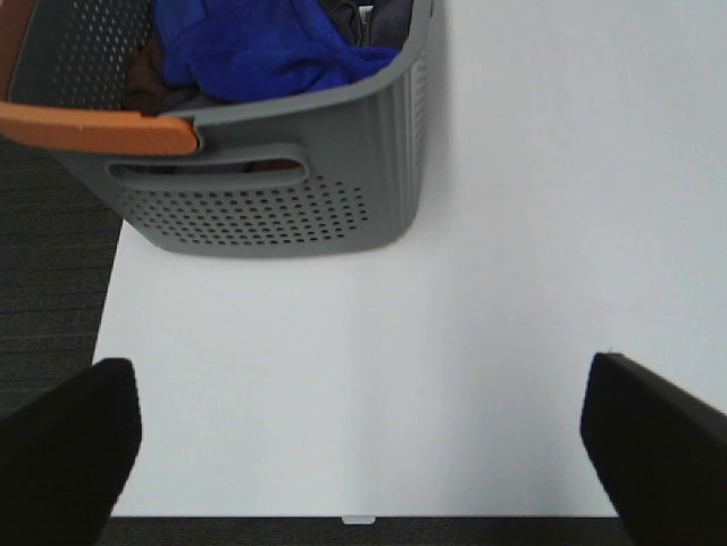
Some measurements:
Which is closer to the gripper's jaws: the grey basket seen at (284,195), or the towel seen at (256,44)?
The grey basket.
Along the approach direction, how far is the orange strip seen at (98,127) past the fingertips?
Approximately 7.5 inches.
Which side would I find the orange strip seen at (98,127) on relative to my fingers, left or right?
Left.
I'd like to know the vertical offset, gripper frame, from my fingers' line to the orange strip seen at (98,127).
Up: 1.1 inches.
